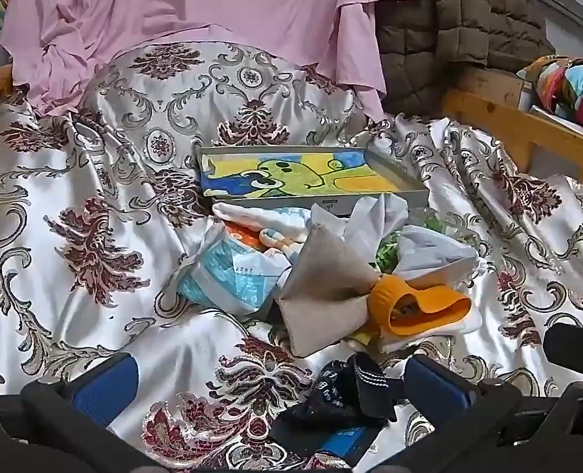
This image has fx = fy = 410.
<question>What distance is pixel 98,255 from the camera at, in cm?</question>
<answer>I'd say 35.8 cm.</answer>
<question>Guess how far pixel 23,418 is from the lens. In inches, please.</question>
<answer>Approximately 3.0 in.</answer>
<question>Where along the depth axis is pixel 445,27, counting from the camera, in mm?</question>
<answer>Looks like 892 mm.</answer>
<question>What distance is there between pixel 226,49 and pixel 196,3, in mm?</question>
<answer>Just about 305 mm.</answer>
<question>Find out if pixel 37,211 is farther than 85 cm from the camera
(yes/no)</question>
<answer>No</answer>
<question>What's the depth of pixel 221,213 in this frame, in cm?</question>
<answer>Looks like 44.6 cm.</answer>
